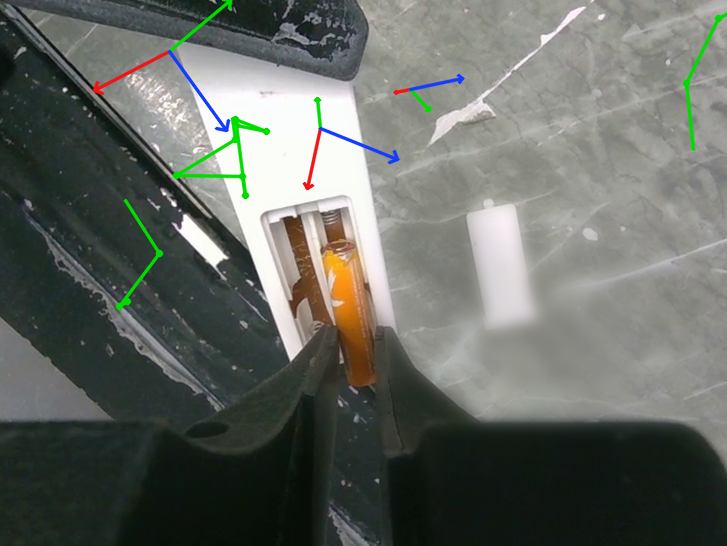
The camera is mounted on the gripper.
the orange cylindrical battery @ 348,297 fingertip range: 0.6 inches
